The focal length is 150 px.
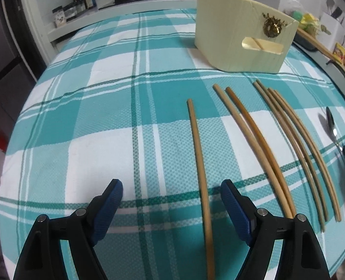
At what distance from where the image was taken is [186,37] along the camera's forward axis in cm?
26.6

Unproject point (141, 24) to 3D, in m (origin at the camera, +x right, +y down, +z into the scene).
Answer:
(-0.087, -0.326, 0.327)

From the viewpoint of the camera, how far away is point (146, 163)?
0.128 m

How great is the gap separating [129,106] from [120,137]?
0.135 ft

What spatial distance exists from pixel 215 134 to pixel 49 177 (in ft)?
0.594

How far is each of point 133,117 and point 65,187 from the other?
0.334 ft

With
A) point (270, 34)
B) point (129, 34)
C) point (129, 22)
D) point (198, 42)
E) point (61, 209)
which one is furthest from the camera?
point (129, 22)

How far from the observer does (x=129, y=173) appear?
0.404ft

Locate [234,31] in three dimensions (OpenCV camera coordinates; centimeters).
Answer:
(7.8, -13.6, 14.0)

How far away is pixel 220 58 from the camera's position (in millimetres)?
184

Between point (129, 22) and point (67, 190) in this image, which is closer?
point (67, 190)

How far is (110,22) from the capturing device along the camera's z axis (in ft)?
1.247

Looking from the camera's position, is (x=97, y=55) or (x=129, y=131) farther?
(x=97, y=55)

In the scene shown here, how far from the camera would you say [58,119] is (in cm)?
15.7

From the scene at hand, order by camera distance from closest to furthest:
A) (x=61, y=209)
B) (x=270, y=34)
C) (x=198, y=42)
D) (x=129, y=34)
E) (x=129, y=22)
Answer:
(x=61, y=209) < (x=270, y=34) < (x=198, y=42) < (x=129, y=34) < (x=129, y=22)

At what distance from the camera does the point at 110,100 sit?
16.8cm

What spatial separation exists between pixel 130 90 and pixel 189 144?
10.3cm

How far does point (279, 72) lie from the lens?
211mm

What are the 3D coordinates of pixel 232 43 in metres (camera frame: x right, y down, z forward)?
(0.079, -0.127, 0.156)

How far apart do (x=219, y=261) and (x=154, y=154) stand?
108 millimetres

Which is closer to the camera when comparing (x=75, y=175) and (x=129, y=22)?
(x=75, y=175)

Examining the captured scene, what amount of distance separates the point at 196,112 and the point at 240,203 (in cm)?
10.4

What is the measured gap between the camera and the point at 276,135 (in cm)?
14.0
